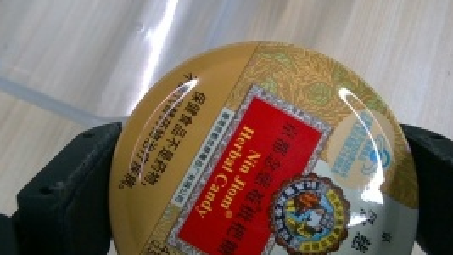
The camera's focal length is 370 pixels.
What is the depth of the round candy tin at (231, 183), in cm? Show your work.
Actual size ≈ 6.6 cm
Edge pixels: (111, 183), (416, 183)
Size in pixels = 416 − 111 = 305 px
Depth = focal length × actual size ÷ size in pixels = 370 × 6.6 ÷ 305 = 8.0 cm
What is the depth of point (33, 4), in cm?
26.2
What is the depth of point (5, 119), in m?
0.243
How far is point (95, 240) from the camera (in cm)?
7.9
